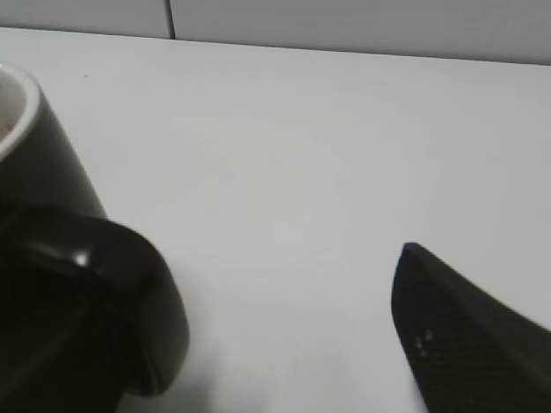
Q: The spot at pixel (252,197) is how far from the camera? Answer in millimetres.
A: ~205 mm
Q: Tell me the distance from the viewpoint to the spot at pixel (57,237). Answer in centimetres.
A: ~8.6 cm
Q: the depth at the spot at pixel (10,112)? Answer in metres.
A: ~0.124 m
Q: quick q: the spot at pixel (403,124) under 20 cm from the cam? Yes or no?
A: no
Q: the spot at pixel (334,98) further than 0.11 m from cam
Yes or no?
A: yes
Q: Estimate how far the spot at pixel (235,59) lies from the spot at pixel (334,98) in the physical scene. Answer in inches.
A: ~3.5 in
